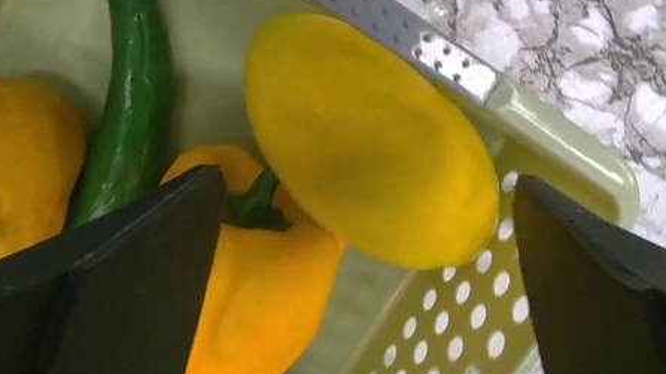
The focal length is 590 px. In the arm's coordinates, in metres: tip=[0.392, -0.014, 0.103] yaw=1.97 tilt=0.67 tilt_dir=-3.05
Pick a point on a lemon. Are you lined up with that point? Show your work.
Lemon: at (371, 139)
Going straight down, the gripper lands at: (357, 178)
Offset right in the image ≈ 0.004 m
Offset up in the image ≈ 0.011 m
Image right, in the arm's axes = (cos(yaw), sin(yaw)) = (cos(1.97), sin(1.97)) = (-0.389, 0.921)
Image up, in the arm's axes = (-sin(yaw), cos(yaw)) = (-0.921, -0.389)
Move = offset right × image right + offset up × image up = 0.004 × (-0.389, 0.921) + 0.011 × (-0.921, -0.389) = (-0.012, -0.001) m
Target = tip + move = (0.392, -0.014) + (-0.012, -0.001) = (0.380, -0.015) m
Length of the move = √((-0.012)² + (-0.001)²) = 0.012 m
Lined up (within 0.02 m)? 0.012 < 0.02, so yes
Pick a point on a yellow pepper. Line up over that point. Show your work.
Yellow pepper: at (258, 289)
Going straight down, the gripper lands at: (357, 178)
Offset right in the image ≈ -0.029 m
Offset up in the image ≈ -0.037 m
Image right, in the arm's axes = (cos(yaw), sin(yaw)) = (cos(1.97), sin(1.97)) = (-0.389, 0.921)
Image up, in the arm's axes = (-sin(yaw), cos(yaw)) = (-0.921, -0.389)
Move = offset right × image right + offset up × image up = -0.029 × (-0.389, 0.921) + (-0.037) × (-0.921, -0.389) = (0.045, -0.012) m
Target = tip + move = (0.392, -0.014) + (0.045, -0.012) = (0.437, -0.026) m
Length of the move = √(0.045² + (-0.012)²) = 0.047 m
Lined up to begin with (within 0.02 m)? 0.047 ≥ 0.02, so no
